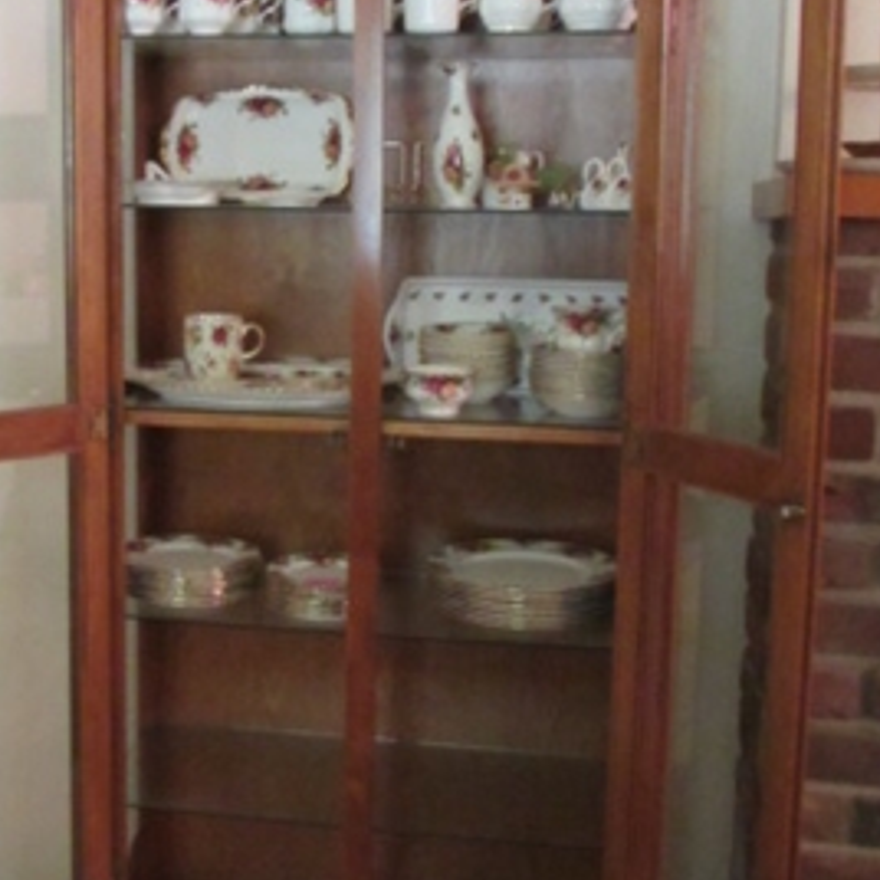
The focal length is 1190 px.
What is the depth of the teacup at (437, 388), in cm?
167.5
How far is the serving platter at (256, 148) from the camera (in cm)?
186.3
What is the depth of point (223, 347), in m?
1.806
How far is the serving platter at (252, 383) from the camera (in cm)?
175.9
